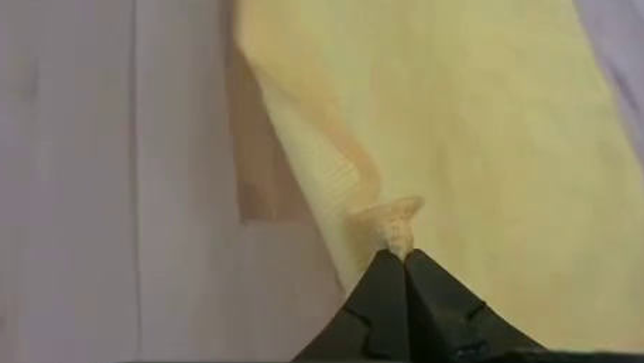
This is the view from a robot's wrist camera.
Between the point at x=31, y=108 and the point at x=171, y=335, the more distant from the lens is the point at x=31, y=108.
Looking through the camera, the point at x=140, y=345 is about 18 centimetres away.
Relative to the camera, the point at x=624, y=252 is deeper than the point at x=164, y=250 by 3 centimetres.
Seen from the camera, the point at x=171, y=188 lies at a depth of 21 centimetres.
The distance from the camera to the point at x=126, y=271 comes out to 20 centimetres.
